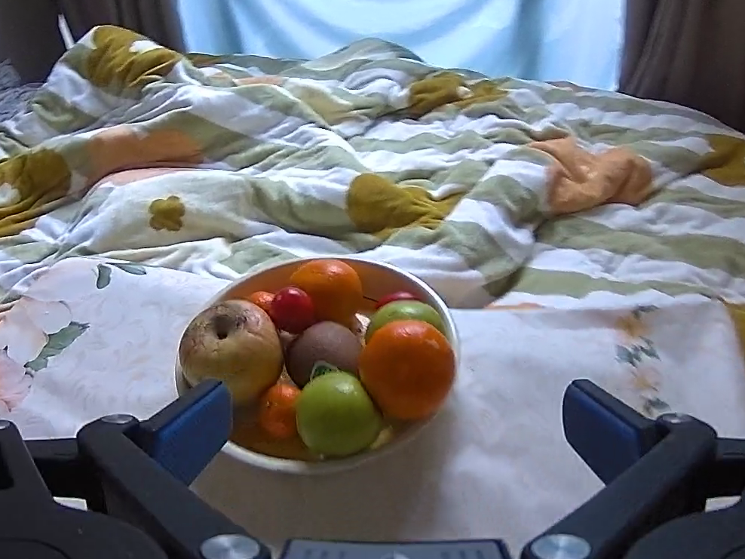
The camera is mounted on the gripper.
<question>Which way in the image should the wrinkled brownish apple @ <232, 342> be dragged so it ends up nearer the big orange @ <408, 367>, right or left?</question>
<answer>right</answer>
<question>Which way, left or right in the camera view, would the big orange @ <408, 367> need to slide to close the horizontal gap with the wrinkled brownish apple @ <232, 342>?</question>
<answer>left</answer>
